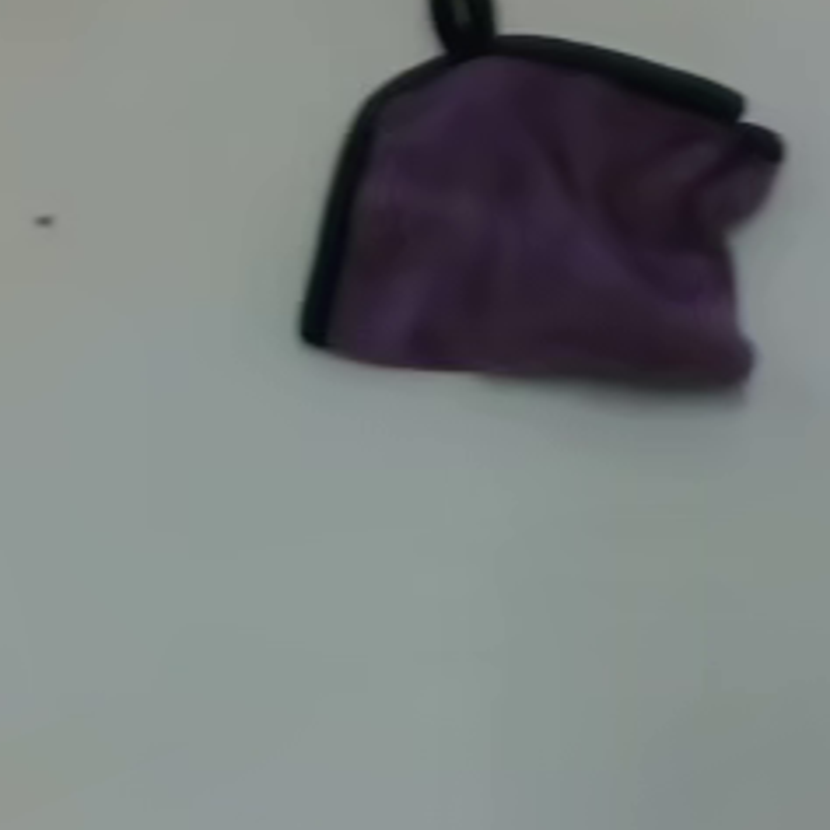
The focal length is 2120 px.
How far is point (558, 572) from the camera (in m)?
0.535
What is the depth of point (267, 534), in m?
0.543
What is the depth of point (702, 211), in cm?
57.3
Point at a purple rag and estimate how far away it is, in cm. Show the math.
Location: (541, 197)
Edges: (349, 150), (727, 238)
Size in the image = √((727 − 349)² + (238 − 150)²) = 388 px
Physical size ≈ 10.7 cm
Depth = focal length × physical size ÷ size in the image = 2120 × 10.7 ÷ 388 = 58.5 cm
